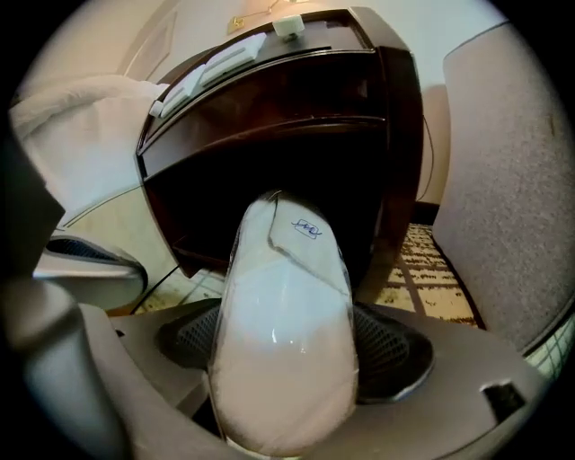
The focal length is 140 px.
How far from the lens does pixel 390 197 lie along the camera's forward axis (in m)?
0.10

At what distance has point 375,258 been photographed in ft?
0.42

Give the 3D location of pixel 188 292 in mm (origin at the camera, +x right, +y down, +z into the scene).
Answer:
(-276, 165, 307)

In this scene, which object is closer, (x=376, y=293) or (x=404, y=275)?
(x=376, y=293)

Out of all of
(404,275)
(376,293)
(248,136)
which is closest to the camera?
(248,136)

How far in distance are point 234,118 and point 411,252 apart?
56.4 cm

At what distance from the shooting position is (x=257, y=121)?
10.8 cm

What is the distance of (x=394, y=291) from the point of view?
259mm

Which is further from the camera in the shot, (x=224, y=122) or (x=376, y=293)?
(x=376, y=293)

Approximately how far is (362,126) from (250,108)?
0.349 feet

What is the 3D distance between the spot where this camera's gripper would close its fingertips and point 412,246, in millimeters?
529

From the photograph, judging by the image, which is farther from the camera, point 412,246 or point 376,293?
point 412,246

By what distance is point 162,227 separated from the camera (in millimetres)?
280

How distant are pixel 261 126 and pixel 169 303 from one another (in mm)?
445

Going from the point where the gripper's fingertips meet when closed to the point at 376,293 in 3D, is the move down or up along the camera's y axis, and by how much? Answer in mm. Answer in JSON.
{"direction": "down", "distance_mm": 26}

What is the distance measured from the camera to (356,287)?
0.16 meters

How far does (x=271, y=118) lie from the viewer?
0.10m

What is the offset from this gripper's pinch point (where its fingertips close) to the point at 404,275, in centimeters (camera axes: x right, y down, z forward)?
(32.1, 6.2, 18.5)

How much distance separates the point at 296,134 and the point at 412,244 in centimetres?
54.6

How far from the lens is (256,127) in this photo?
0.11 meters

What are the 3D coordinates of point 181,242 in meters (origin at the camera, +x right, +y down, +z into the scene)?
(-0.299, 0.026, 0.321)

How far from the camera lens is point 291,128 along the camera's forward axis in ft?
0.34

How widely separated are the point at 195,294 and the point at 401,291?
519 millimetres

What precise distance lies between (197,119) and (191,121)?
0.039 ft

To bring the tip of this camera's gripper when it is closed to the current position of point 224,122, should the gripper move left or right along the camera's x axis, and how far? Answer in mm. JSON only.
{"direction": "left", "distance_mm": 64}

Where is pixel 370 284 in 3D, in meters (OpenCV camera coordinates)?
(0.102, 0.064, 0.147)

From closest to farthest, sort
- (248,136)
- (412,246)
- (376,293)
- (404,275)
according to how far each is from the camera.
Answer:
1. (248,136)
2. (376,293)
3. (404,275)
4. (412,246)
